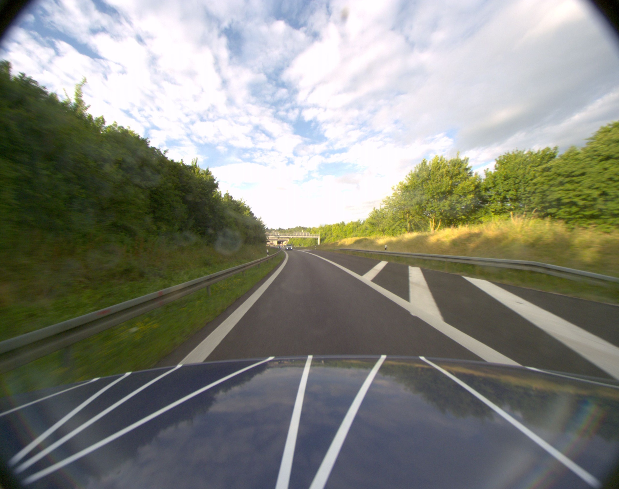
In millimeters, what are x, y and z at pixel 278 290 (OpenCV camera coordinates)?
(-1182, 1627, 8066)

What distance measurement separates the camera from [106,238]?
884cm

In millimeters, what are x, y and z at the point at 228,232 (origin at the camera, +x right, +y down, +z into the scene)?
(-7238, -1276, 19108)

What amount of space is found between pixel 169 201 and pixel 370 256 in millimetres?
16687

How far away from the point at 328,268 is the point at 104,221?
11.6m

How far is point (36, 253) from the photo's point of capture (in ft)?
19.5

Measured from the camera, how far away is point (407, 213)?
3254cm

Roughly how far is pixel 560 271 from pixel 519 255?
567cm

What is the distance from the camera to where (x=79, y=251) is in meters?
7.02

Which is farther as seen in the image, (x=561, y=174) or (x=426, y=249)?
(x=426, y=249)

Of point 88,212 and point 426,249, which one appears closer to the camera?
point 88,212

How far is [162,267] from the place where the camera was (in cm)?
961

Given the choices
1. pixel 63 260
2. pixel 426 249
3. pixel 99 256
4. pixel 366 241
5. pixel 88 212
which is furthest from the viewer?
pixel 366 241

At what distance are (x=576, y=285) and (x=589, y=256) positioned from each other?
5305 mm

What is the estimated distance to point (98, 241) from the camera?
25.0 ft

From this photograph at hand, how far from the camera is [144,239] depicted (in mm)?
10099

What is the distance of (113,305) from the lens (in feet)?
19.2

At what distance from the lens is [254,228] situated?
120 feet

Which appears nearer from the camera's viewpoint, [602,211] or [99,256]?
[99,256]

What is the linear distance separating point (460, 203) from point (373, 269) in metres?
16.1

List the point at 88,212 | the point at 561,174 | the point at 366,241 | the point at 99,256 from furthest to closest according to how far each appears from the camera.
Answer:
the point at 366,241
the point at 561,174
the point at 88,212
the point at 99,256

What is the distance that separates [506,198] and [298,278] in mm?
26801

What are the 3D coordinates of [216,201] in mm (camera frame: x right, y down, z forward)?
(-8173, -3920, 18954)
